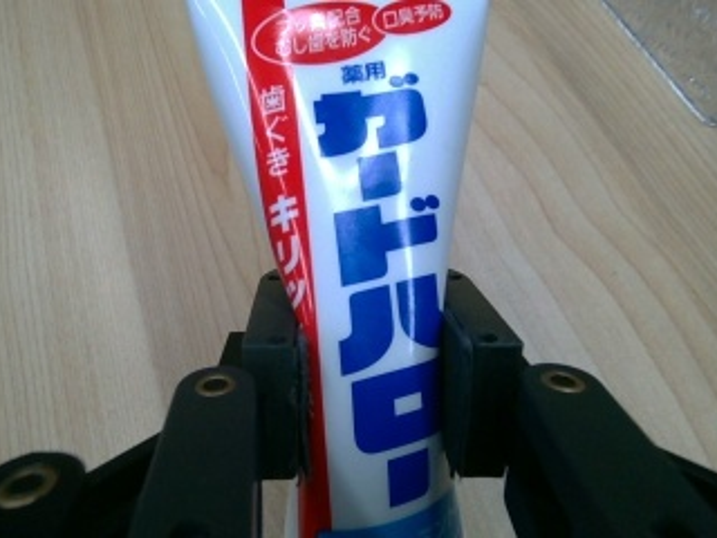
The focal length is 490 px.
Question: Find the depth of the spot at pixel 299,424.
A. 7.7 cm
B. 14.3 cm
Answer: A

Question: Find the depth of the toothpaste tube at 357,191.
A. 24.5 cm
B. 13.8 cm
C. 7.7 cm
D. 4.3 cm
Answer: C

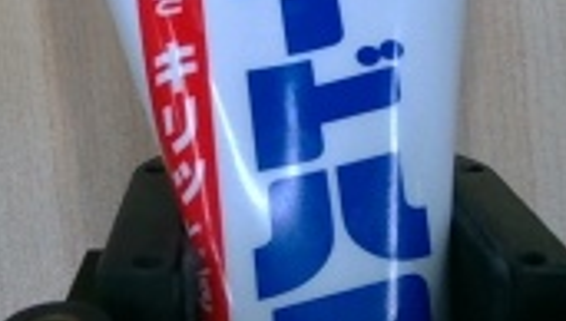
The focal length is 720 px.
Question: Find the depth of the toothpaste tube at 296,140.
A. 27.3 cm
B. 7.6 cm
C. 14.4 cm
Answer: B

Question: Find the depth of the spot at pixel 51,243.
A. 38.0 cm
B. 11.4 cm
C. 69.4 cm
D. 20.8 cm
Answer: B

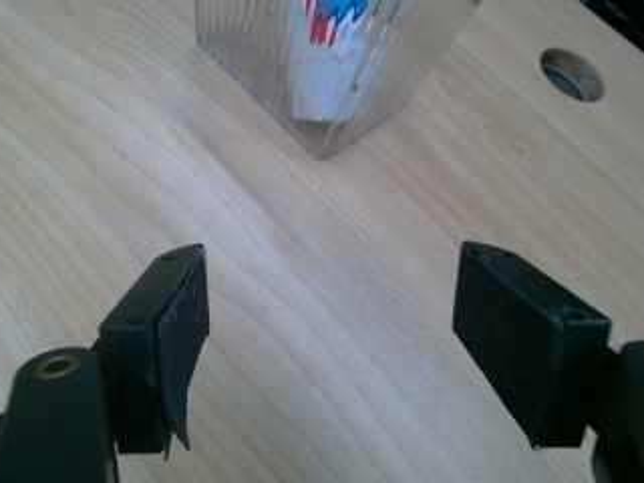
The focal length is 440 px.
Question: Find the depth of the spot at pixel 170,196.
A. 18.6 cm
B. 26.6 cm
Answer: A

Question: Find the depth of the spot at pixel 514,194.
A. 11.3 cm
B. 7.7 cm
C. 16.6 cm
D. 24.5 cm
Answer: D

